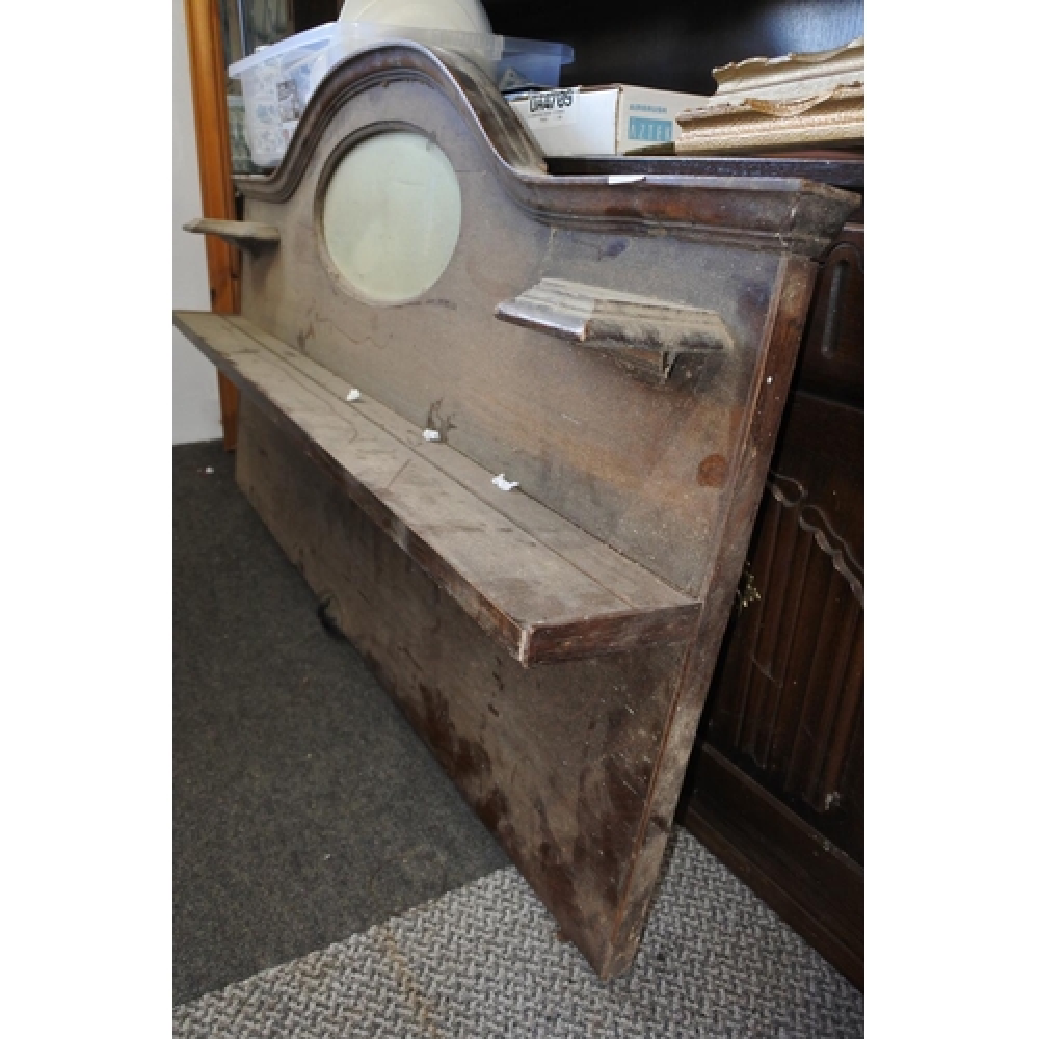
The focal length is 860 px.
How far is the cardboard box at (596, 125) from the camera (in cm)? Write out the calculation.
Edges: (511, 107), (707, 99)
True span ≈ 24.4 cm
Span in the image = sqrt((707 - 511)^2 + (107 - 99)^2) = 196 px
Distance = focal length * true span / span in the image = 860 * 24.4 / 196 = 107.1 cm
